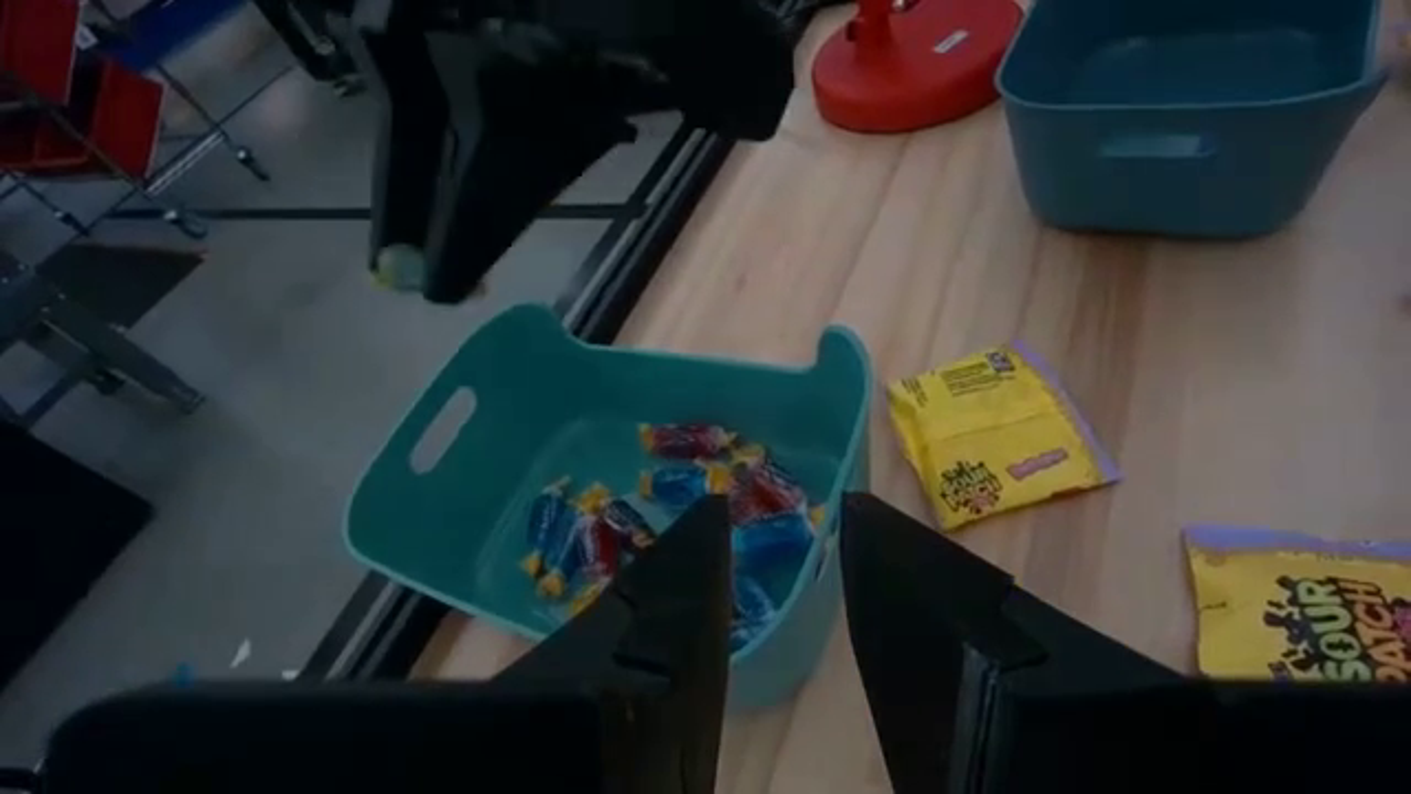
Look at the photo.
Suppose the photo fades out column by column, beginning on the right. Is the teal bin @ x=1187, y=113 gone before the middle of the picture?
yes

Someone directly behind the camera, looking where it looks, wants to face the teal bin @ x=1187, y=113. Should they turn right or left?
right

